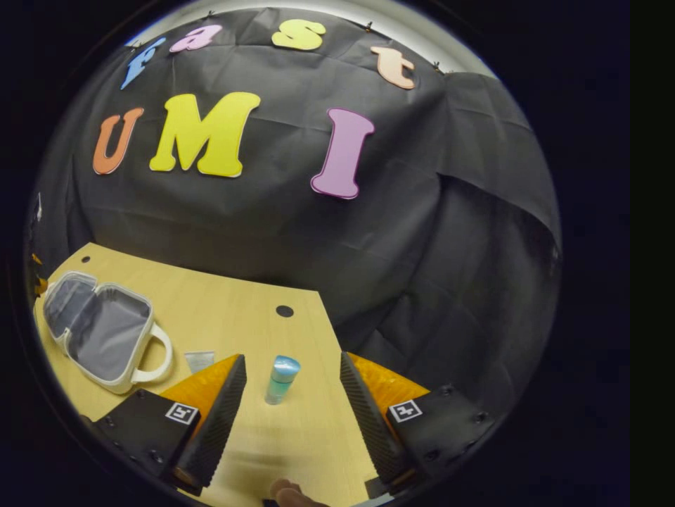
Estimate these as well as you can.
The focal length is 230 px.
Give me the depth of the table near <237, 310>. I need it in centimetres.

about 56.1 centimetres

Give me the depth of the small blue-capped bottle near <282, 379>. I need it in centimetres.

about 27.7 centimetres

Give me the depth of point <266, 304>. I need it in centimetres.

about 63.8 centimetres

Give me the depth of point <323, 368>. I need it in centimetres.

about 47.2 centimetres

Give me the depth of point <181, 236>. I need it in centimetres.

about 58.3 centimetres

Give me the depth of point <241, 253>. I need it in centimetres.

about 67.3 centimetres

